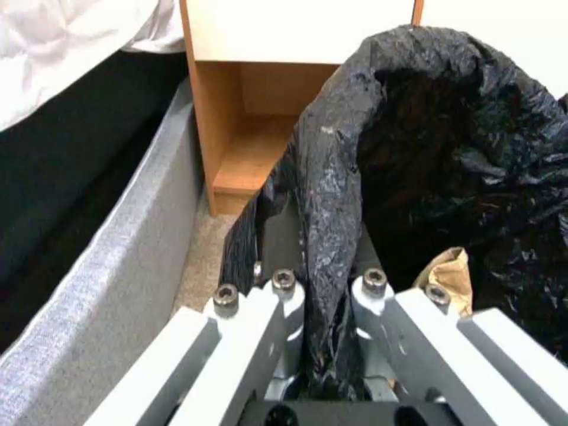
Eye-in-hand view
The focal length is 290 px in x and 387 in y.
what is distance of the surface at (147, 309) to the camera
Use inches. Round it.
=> 17 in
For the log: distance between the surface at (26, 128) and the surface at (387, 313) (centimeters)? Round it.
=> 36 cm
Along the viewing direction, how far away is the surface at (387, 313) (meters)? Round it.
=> 0.09 m
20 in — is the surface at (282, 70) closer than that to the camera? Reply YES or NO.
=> NO
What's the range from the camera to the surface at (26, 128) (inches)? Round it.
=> 11 in
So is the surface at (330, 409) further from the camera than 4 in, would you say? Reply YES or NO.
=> NO
